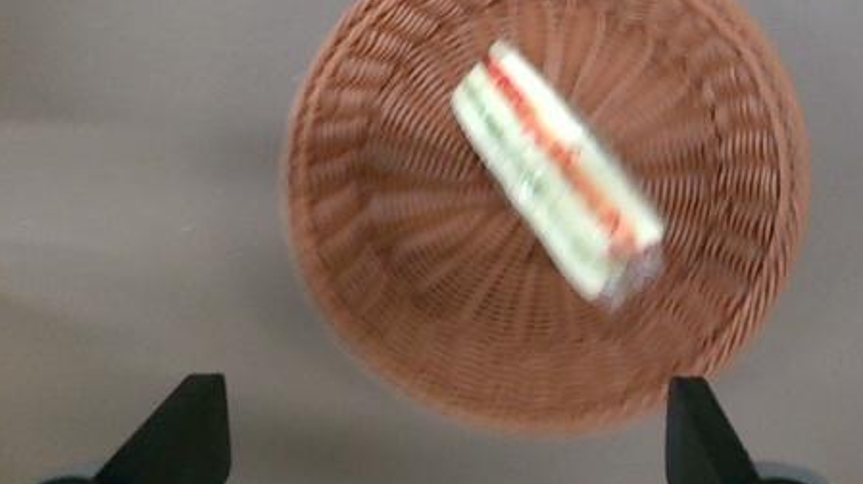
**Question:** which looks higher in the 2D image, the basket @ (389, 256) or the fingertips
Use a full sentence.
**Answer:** In the 2D image, the basket @ (389, 256) appears higher than the fingertips.

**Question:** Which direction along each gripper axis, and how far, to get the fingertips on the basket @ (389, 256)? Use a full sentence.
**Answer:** The gripper should go 2.4 in to the left, 2.6 in down and 11.8 in forward.

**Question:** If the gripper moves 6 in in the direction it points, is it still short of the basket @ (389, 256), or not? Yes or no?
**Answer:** yes

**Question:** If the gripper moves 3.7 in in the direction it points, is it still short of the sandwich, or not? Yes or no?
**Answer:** yes

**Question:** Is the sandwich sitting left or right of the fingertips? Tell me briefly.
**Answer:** For the sandwich, it's right.

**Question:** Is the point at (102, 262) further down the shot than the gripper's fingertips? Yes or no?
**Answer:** No.

